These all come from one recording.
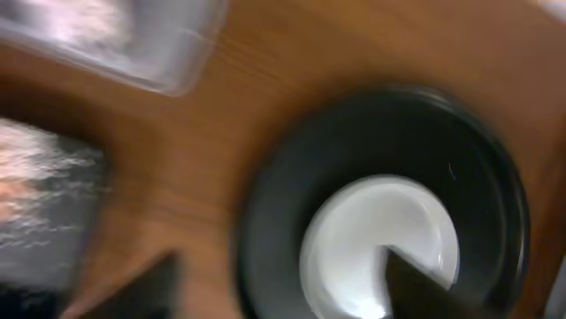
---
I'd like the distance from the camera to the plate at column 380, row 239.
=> Roughly 13.4 in.
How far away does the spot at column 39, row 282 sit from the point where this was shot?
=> I'd estimate 11.2 in.
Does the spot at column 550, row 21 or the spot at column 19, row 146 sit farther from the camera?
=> That's the spot at column 550, row 21.
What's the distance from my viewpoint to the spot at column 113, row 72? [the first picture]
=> It's about 11.2 in away.
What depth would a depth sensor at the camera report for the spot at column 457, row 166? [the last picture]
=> Somewhere near 14.0 in.
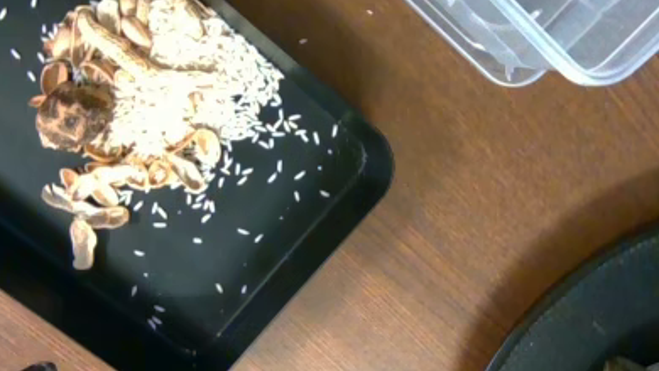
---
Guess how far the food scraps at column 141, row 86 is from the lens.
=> Its depth is about 11.7 in.
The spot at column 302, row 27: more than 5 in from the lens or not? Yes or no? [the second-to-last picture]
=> Yes
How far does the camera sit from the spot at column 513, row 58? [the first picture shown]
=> Somewhere near 14.5 in.
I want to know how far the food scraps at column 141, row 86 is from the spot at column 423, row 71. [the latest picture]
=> Around 6.2 in, point to point.
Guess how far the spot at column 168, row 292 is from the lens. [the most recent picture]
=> Close to 12.9 in.
